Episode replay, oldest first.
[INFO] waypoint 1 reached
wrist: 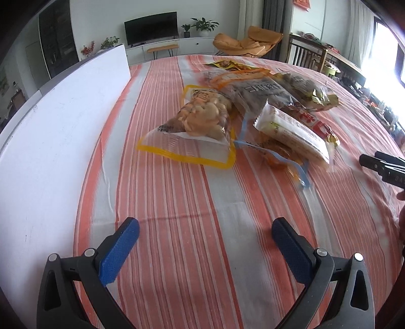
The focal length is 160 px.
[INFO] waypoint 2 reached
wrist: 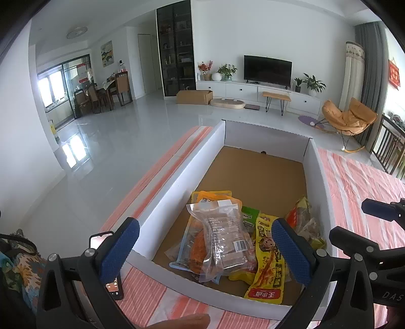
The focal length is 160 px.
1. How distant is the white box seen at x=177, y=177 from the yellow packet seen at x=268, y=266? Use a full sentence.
Going straight from the yellow packet seen at x=268, y=266 to the white box seen at x=177, y=177 covers 0.206 meters.
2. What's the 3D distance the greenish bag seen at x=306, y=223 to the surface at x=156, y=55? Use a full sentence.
The segment joining the greenish bag seen at x=306, y=223 and the surface at x=156, y=55 has a length of 4.717 meters.
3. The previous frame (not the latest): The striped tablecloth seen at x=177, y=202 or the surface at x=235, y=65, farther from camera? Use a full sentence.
Given the striped tablecloth seen at x=177, y=202 and the surface at x=235, y=65, the farther one from the lens is the surface at x=235, y=65.
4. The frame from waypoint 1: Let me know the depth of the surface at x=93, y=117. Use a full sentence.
From where the picture was taken, the surface at x=93, y=117 is about 0.151 meters away.
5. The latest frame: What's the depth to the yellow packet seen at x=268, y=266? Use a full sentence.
From where the picture was taken, the yellow packet seen at x=268, y=266 is about 0.179 meters away.
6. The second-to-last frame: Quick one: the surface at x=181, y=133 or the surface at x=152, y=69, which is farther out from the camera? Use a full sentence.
Of the pair the surface at x=152, y=69 and the surface at x=181, y=133, the one farther out is the surface at x=152, y=69.
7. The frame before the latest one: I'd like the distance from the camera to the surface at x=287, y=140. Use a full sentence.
The estimated depth of the surface at x=287, y=140 from the camera is 0.124 meters.
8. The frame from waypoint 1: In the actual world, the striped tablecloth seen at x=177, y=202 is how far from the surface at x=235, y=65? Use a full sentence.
Taking depth into account, the striped tablecloth seen at x=177, y=202 and the surface at x=235, y=65 are 0.351 meters apart.
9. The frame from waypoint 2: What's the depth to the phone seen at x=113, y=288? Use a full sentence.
The distance from the camera to the phone seen at x=113, y=288 is 0.161 meters.
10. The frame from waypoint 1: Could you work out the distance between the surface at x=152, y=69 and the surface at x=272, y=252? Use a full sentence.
The segment joining the surface at x=152, y=69 and the surface at x=272, y=252 has a length of 0.435 meters.
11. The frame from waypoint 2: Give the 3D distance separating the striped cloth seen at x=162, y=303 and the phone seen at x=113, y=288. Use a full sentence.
The phone seen at x=113, y=288 lies at a distance from the striped cloth seen at x=162, y=303 of about 0.079 meters.
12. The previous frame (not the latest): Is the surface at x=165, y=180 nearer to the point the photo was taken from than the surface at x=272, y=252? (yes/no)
No
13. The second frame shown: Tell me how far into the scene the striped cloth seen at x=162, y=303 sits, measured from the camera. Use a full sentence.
The range from the camera to the striped cloth seen at x=162, y=303 is 0.164 meters.
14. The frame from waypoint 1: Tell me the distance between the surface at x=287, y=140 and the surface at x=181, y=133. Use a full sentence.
The 3D distance between the surface at x=287, y=140 and the surface at x=181, y=133 comes to 0.101 meters.
